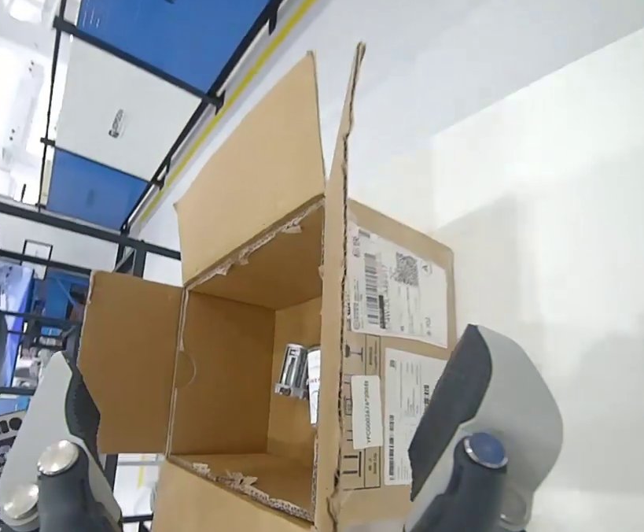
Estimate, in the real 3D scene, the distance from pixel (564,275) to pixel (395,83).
1.361 metres
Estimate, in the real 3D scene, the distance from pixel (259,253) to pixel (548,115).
0.286 metres
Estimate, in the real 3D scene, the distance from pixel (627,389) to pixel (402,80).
1.408 metres
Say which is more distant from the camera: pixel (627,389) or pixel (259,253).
Pixel (259,253)
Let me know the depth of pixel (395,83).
1.490 metres
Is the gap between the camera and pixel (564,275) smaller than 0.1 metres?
No
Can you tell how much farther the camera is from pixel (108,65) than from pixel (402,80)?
1.024 metres
